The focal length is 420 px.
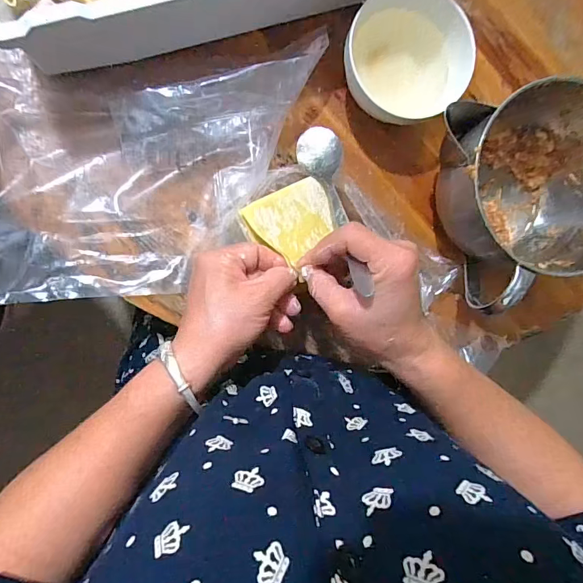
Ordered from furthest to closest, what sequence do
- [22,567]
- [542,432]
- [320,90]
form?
[320,90] > [542,432] > [22,567]

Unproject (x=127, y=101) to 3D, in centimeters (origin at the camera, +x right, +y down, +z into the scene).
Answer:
(-13.9, -16.1, 34.7)

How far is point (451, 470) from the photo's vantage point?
0.706ft

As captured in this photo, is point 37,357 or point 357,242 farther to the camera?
point 37,357

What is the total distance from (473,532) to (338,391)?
12.7cm

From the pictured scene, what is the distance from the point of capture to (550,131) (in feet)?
1.381

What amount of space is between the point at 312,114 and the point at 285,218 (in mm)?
133

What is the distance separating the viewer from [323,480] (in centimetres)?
21.0

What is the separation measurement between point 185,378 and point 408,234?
0.270 metres

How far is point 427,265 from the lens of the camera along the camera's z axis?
42.2 centimetres

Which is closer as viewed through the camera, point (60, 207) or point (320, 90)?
point (60, 207)

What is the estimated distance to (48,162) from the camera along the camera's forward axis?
35.9 centimetres

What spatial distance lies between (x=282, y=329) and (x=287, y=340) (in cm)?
8.1

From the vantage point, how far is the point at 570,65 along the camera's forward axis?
457 mm

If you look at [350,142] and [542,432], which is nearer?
[542,432]

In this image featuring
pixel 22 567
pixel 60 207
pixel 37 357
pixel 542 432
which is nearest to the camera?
pixel 22 567

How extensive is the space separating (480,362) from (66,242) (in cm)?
41.0

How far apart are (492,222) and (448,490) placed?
0.312 metres

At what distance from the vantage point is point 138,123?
353 millimetres

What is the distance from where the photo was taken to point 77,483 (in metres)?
0.260

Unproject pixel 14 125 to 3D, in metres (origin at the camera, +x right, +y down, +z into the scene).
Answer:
(-0.233, -0.139, 0.343)

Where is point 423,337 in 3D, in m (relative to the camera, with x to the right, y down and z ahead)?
(0.093, 0.032, 0.301)

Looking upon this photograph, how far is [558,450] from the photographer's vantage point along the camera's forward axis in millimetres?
320
